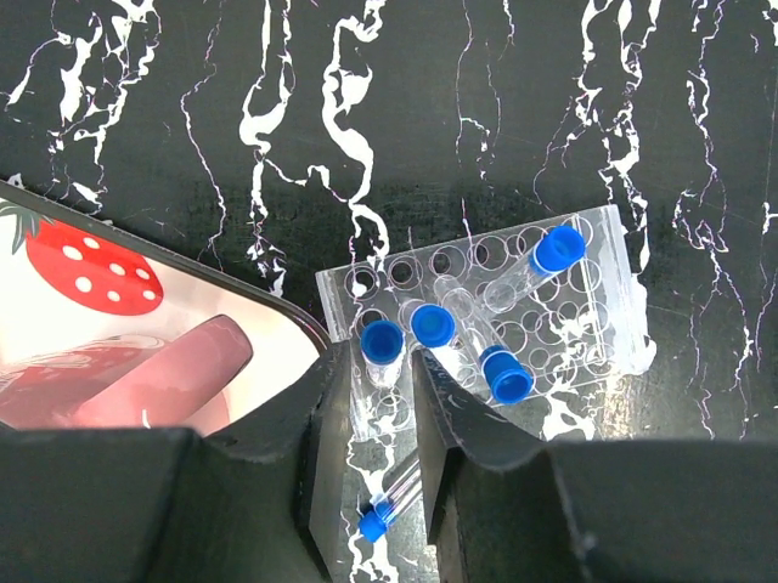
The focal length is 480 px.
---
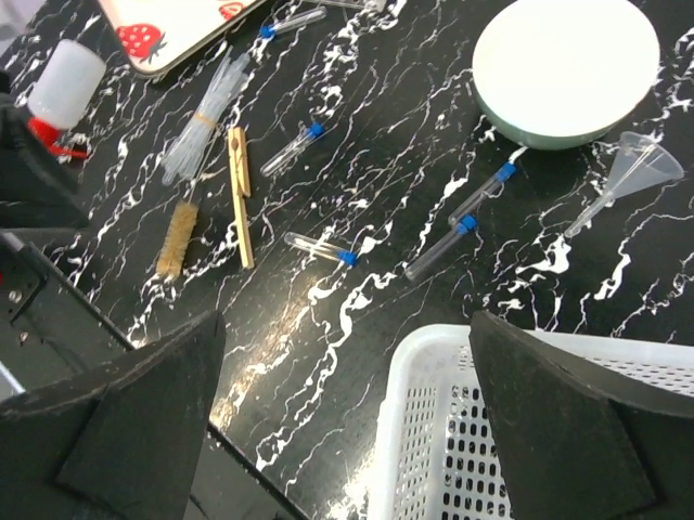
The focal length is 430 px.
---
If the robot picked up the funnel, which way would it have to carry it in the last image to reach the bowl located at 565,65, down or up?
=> up
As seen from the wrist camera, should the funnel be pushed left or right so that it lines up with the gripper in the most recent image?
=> left
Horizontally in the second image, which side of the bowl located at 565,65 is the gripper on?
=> left
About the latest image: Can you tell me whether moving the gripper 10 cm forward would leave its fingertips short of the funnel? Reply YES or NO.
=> YES
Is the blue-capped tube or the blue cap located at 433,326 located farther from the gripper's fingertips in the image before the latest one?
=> blue-capped tube
